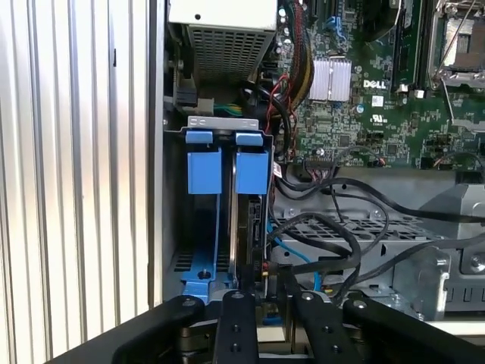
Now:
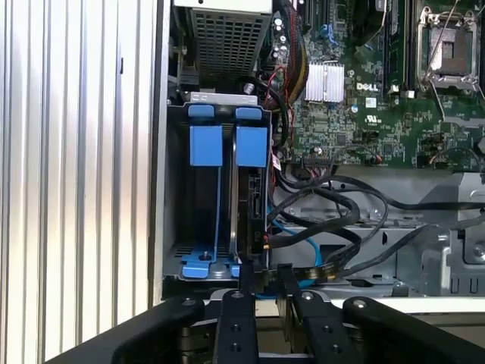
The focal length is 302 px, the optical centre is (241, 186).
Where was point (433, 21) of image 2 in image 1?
[450, 11]
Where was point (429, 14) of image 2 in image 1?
[446, 3]
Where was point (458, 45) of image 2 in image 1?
[475, 38]
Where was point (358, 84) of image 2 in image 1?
[365, 81]
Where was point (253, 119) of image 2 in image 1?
[254, 145]
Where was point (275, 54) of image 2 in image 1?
[278, 50]
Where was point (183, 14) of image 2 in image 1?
[179, 28]
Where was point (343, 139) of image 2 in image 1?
[347, 139]
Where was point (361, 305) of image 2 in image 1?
on the gripper
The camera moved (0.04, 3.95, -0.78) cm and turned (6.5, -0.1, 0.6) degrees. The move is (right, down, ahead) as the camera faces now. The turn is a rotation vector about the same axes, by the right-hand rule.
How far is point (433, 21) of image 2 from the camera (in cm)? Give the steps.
Same point in image 1: (450, 11)
Lens distortion: small
Corrected for the turn = (450, 11) rotated by (-6.5, 0.1, -0.6) degrees = (437, 52)
Parallax in y = 52 - 21 = 31 px
Pixels from centre = 52 - 186 = -134 px
Depth = (focal length × move down - pixels from centre × move ahead) / parallax = (302 × 3.95 - (-134) × (-0.78)) / 31 = (1192.9 - 104.52) / 31 = 1088.38 / 31 = 35.1 cm
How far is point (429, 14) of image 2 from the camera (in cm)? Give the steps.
Same point in image 1: (446, 3)
Lens distortion: small
Corrected for the turn = (446, 3) rotated by (-6.5, 0.1, -0.6) degrees = (433, 45)
Parallax in y = 45 - 14 = 31 px
Pixels from centre = 45 - 186 = -141 px
Depth = (focal length × move down - pixels from centre × move ahead) / parallax = (302 × 3.95 - (-141) × (-0.78)) / 31 = (1192.9 - 109.98) / 31 = 1082.92 / 31 = 34.9 cm
